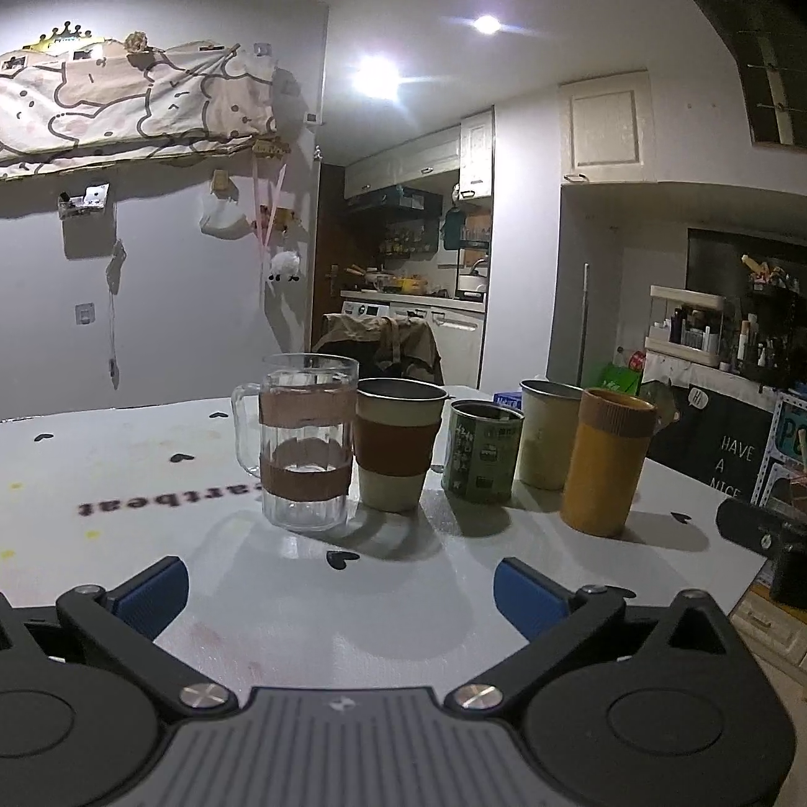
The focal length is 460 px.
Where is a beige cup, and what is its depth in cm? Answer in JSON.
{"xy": [398, 413], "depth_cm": 35.3}
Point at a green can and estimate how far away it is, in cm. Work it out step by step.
Position in the image: (485, 432)
Endpoints: (446, 446), (517, 456)
Size in the image = sqrt((517 - 446)^2 + (456 - 446)^2) = 72 px
Real size ≈ 6.7 cm
Distance = focal length * real size / size in the image = 460 * 6.7 / 72 = 42.8 cm
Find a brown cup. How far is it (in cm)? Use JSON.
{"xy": [616, 427], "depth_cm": 32.2}
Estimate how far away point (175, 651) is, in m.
0.219
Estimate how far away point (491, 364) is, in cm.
205.9
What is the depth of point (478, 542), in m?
0.346
